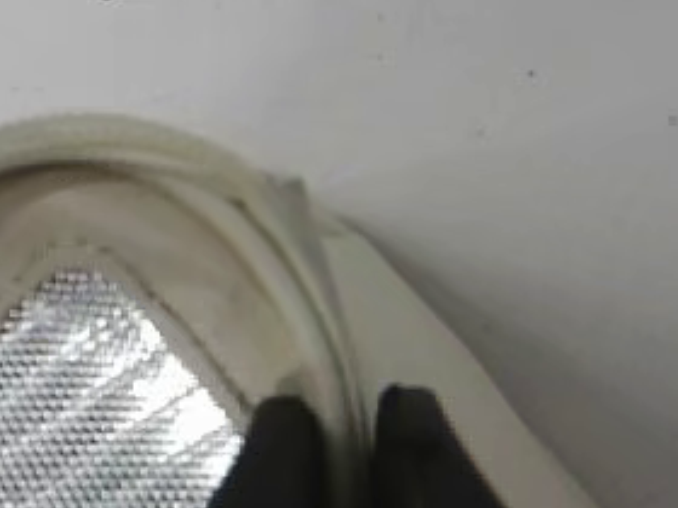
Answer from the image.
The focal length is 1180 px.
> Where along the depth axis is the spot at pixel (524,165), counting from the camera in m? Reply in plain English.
0.223 meters from the camera.
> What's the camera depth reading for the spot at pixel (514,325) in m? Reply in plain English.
Approximately 0.222 meters.
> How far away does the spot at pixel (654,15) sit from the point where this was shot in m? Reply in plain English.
That's 0.217 meters.
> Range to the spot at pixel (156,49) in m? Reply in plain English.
It's about 0.243 meters away.
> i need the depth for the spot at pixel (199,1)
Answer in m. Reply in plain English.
Somewhere near 0.243 meters.
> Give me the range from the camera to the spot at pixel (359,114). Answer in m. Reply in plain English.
That's 0.232 meters.
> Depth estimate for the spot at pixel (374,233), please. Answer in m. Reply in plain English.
0.229 meters from the camera.
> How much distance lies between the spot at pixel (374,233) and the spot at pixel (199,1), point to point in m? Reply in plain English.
0.061 meters or so.
